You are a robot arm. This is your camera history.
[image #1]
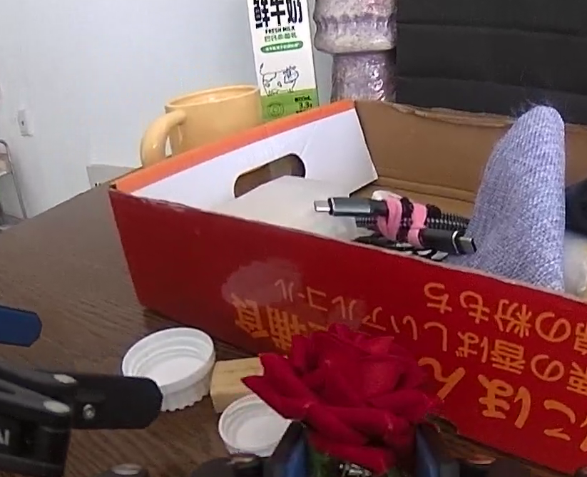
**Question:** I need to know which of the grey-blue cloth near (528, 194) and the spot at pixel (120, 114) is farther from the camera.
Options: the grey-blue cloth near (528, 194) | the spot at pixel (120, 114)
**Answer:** the spot at pixel (120, 114)

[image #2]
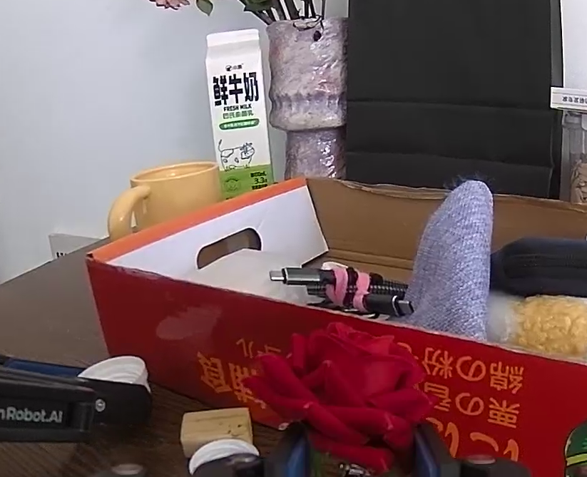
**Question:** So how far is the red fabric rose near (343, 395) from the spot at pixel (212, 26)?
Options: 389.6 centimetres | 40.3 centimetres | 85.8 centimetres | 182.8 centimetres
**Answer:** 85.8 centimetres

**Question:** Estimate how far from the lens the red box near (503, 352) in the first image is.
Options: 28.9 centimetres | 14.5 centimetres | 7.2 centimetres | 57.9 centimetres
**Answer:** 14.5 centimetres

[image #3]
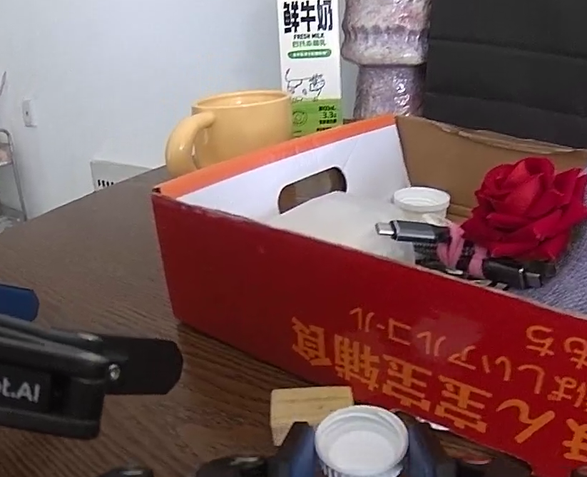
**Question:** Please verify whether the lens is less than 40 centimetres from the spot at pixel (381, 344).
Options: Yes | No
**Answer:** Yes

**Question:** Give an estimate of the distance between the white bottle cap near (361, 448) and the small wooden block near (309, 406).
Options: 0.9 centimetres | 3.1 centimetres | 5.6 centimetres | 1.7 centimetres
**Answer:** 5.6 centimetres

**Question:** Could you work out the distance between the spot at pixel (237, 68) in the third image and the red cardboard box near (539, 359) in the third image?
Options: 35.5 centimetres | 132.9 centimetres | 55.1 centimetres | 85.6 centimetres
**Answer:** 85.6 centimetres

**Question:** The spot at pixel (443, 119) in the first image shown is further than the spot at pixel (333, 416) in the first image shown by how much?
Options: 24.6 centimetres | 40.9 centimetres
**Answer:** 24.6 centimetres

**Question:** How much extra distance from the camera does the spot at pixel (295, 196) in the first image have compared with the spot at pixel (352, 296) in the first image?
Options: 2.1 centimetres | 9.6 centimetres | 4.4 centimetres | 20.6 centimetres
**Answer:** 9.6 centimetres

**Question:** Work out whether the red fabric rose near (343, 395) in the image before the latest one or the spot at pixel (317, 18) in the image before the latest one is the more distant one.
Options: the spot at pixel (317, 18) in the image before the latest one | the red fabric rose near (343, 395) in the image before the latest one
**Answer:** the spot at pixel (317, 18) in the image before the latest one

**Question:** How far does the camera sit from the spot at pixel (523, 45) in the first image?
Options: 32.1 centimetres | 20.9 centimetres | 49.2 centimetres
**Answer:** 49.2 centimetres

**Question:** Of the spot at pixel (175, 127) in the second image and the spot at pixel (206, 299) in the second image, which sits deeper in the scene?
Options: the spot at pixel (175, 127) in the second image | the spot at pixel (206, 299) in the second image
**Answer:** the spot at pixel (175, 127) in the second image

